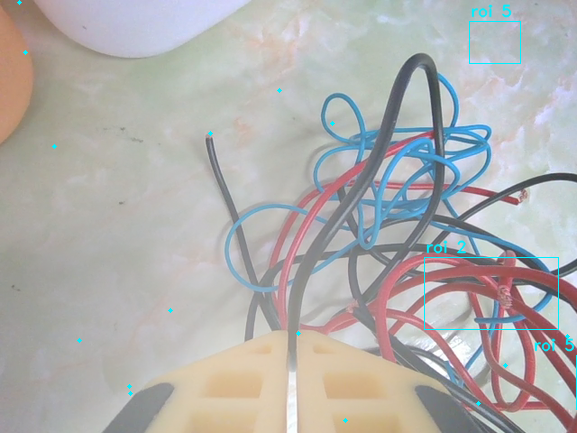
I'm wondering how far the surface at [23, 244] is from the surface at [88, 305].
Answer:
approx. 3.7 centimeters
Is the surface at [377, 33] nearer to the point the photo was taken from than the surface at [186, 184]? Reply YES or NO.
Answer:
NO
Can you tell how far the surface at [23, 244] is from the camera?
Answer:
approx. 14.6 centimeters
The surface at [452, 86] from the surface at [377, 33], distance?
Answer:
approx. 5.1 centimeters
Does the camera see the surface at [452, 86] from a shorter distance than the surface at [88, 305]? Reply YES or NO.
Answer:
NO
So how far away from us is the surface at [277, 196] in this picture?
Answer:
approx. 17.0 centimeters
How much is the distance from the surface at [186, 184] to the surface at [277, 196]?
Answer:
approx. 4.3 centimeters
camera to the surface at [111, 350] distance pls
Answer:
approx. 14.5 centimeters
